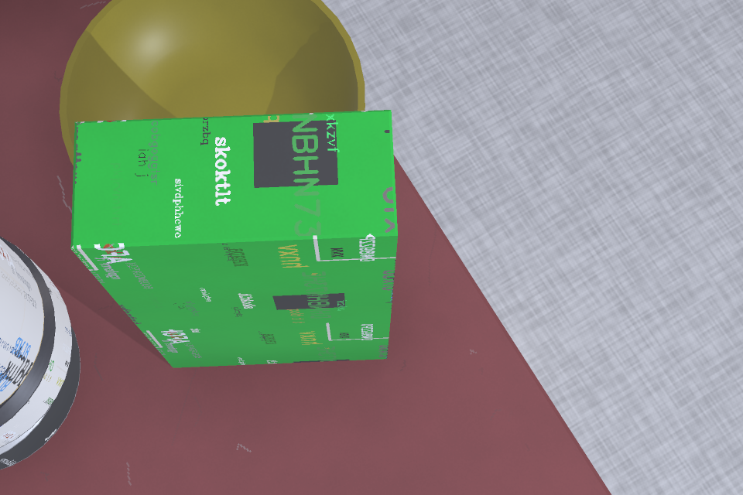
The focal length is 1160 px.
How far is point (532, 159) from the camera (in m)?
1.52
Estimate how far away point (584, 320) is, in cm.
146.4
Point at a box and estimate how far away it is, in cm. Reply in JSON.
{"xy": [243, 233], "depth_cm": 32.4}
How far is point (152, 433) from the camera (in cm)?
48.8
